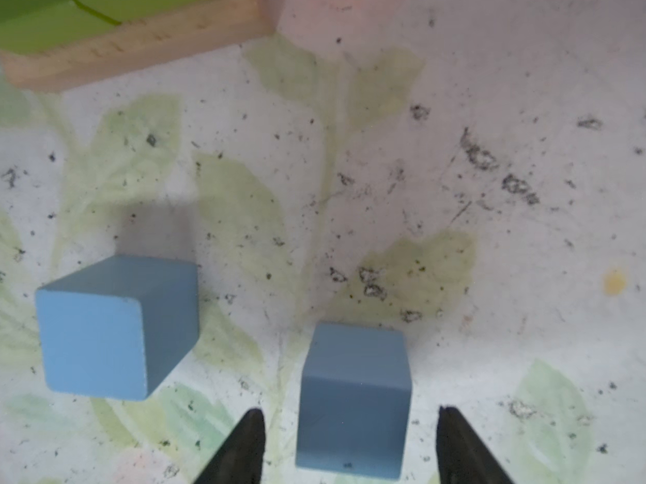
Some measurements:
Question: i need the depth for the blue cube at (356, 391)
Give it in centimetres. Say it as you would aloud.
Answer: nine centimetres

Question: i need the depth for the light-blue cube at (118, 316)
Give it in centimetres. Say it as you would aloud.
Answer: nine centimetres

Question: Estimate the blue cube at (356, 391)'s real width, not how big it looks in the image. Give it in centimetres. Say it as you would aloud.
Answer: three centimetres

